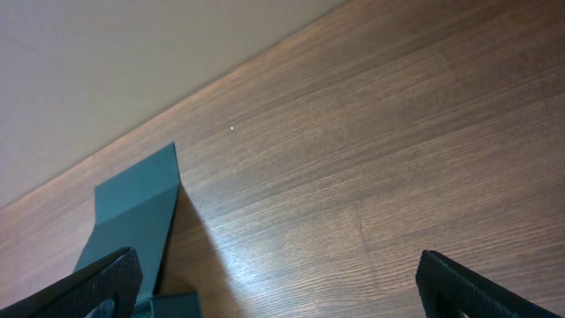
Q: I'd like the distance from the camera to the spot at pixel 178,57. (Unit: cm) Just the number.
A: 44.2
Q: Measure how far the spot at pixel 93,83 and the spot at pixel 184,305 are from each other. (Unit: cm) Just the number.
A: 35.5
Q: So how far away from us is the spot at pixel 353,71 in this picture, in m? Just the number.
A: 0.394
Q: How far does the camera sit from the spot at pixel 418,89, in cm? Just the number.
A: 35.2
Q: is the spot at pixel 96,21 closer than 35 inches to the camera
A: Yes
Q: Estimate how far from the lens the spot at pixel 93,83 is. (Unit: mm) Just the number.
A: 440
